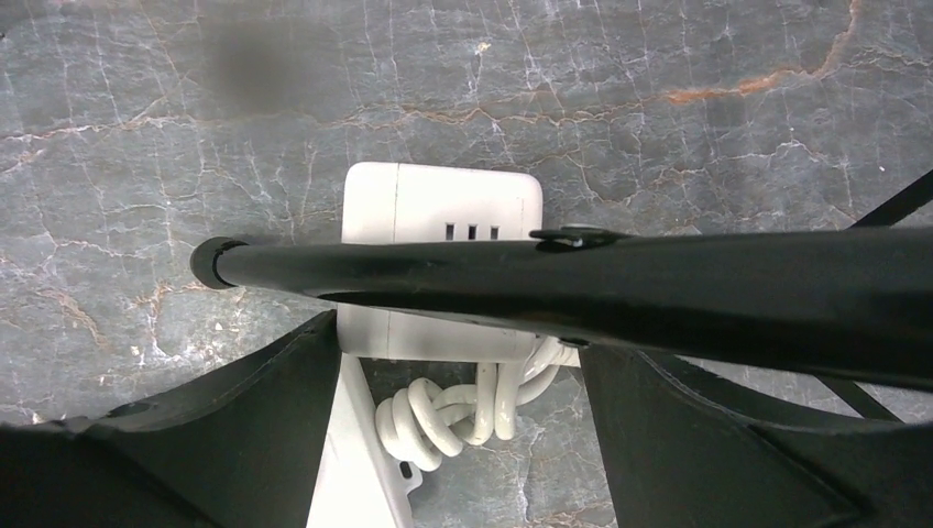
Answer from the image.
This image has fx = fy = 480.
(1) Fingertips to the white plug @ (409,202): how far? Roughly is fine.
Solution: 4 cm
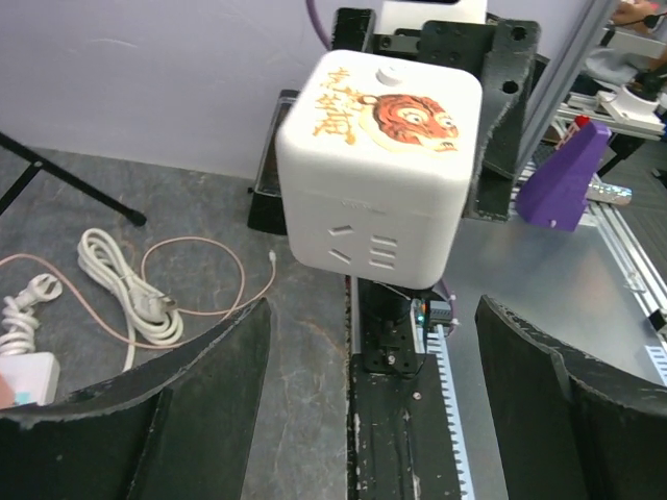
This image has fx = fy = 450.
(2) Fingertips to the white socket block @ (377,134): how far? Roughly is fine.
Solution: 6 cm
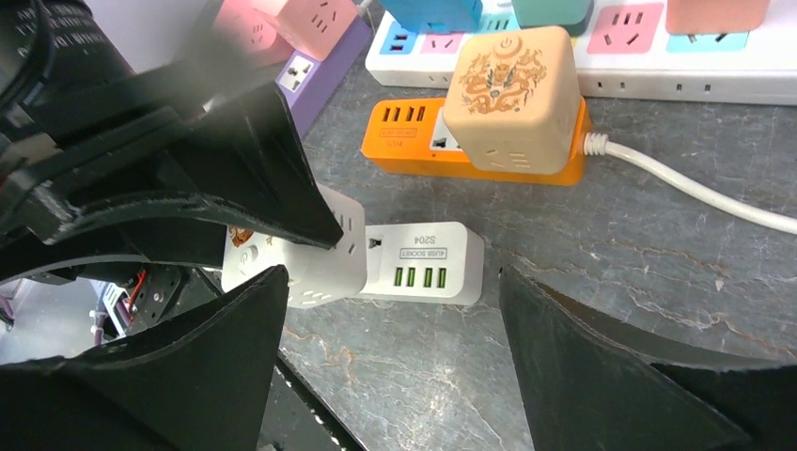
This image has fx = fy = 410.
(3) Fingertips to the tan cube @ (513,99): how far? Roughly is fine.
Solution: 11 cm
